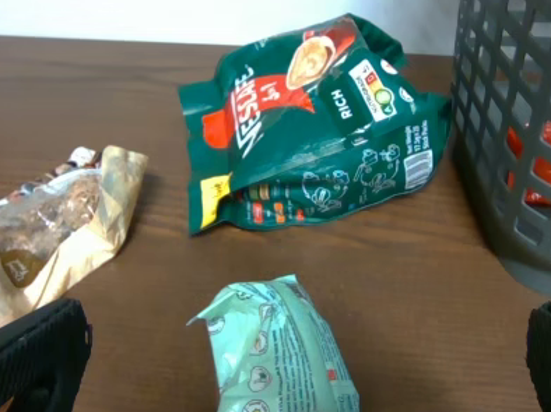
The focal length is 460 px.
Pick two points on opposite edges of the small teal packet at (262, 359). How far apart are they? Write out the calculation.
Actual span ~ 6.0 cm
Endpoints: (217, 373), (334, 338)
Span in the image = sqrt((334 - 217)**2 + (373 - 338)**2) = 122 px
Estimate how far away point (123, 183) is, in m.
0.316
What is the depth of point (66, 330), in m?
0.089
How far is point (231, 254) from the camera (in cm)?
31.7
